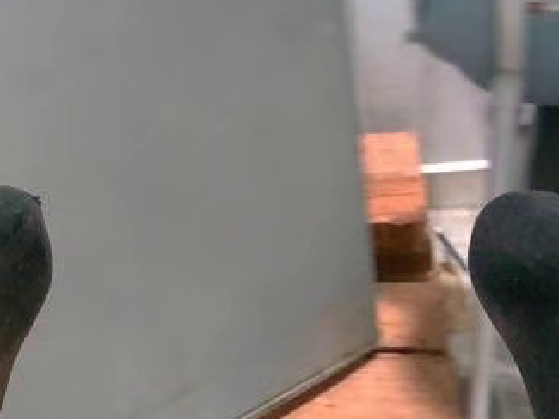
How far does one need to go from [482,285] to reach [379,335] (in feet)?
2.34

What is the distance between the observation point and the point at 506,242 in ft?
0.32

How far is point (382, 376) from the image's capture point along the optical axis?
806 millimetres

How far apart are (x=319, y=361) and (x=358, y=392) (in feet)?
0.21

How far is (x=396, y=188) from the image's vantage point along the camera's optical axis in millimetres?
981

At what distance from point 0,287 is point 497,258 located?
2.57 inches

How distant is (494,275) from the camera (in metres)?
0.10

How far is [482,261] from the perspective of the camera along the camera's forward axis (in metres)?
0.10

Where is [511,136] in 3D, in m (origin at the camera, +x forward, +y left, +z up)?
(0.609, -0.196, 0.063)

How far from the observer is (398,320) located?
85.3 centimetres

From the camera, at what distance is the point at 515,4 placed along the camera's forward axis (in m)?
0.53

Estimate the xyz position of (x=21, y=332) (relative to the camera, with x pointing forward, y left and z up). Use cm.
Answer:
(9.4, 3.6, -1.7)

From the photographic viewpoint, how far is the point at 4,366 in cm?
8.7

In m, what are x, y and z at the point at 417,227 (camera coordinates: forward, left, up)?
(0.949, -0.181, -0.024)

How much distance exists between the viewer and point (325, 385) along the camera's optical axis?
0.80 meters
